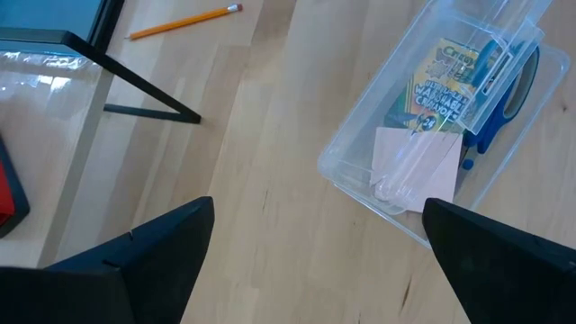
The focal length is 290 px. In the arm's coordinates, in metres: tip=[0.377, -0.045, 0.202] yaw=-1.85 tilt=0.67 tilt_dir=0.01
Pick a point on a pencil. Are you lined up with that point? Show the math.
Pencil: at (183, 22)
Going straight down, the gripper lands at: (345, 238)
Gap right in the image ~ -0.215 m
Gap up in the image ~ 0.303 m
Image right, in the arm's axes = (cos(yaw), sin(yaw)) = (cos(-1.85), sin(-1.85)) = (-0.276, -0.961)
Image up, in the arm's axes = (-sin(yaw), cos(yaw)) = (0.961, -0.276)
Move = gap right * image right + gap up * image up = -0.215 * (-0.276, -0.961) + 0.303 * (0.961, -0.276) = (0.351, 0.123) m
New position = tip + move = (0.377, -0.045) + (0.351, 0.123) = (0.728, 0.078) m
Length of the move = sqrt(0.351**2 + 0.123**2) = 0.372 m
Lined up (within 0.02 m)? 0.372 >= 0.02, so no
